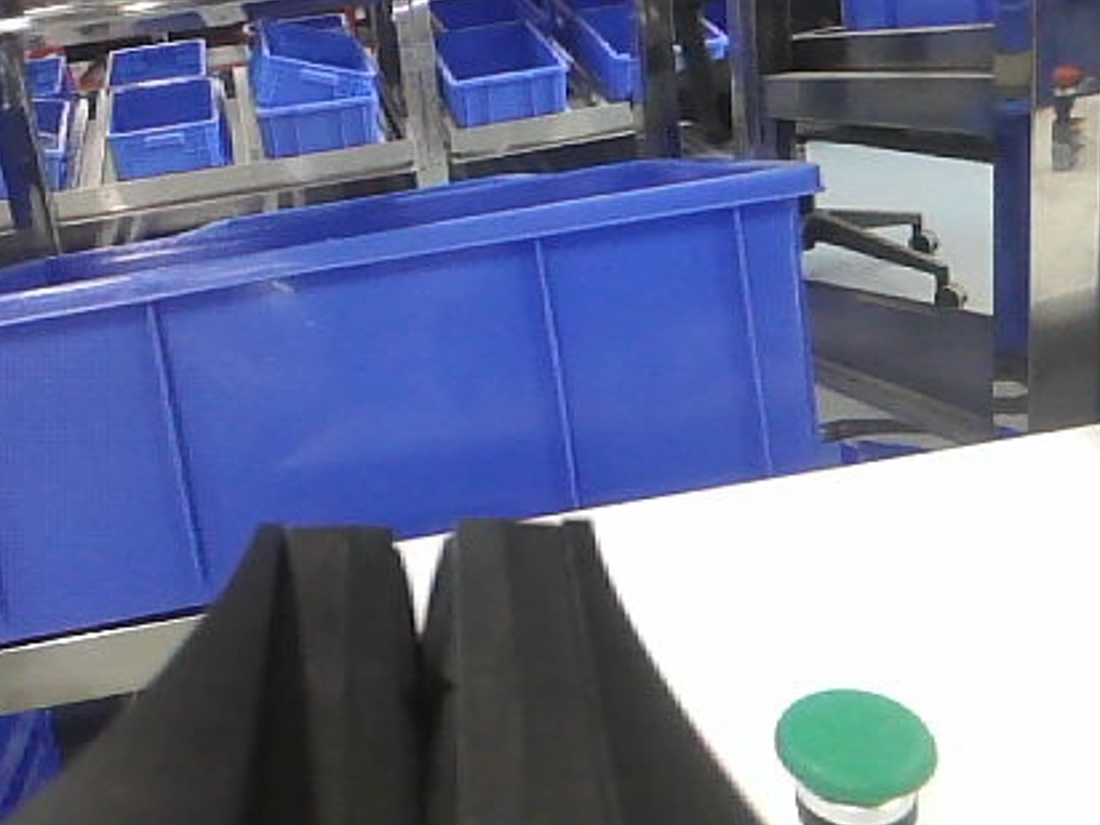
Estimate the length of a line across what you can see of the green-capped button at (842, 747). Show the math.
Actual size: about 3.4 cm
Edges: (778, 747), (935, 747)
Size in the image = 935 - 778 = 157 px
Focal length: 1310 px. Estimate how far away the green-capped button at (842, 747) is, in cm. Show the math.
Depth = focal length * actual size / size in the image = 1310 * 3.4 / 157 = 28.4 cm
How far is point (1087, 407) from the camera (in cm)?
68.6
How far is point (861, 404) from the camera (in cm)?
94.0
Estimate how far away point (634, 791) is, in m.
0.08
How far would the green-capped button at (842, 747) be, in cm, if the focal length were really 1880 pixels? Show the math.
Depth = focal length * actual size / size in the image = 1880 * 3.4 / 157 = 40.7 cm
